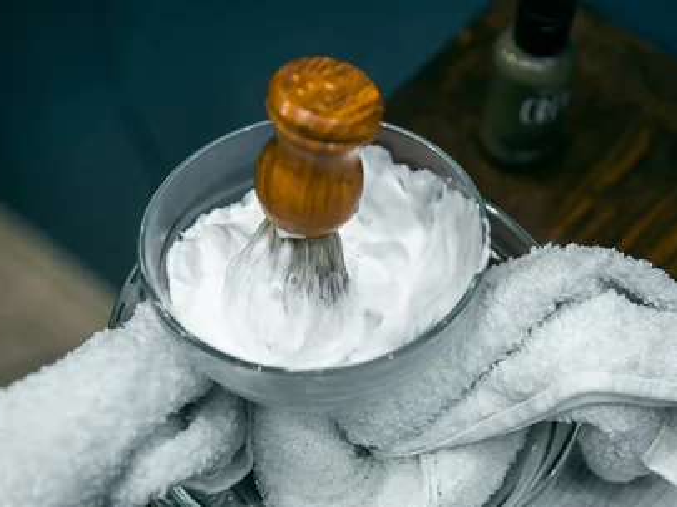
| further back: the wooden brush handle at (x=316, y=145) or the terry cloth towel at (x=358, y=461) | the terry cloth towel |
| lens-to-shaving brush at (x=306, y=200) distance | 432 mm |
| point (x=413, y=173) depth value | 499 mm |
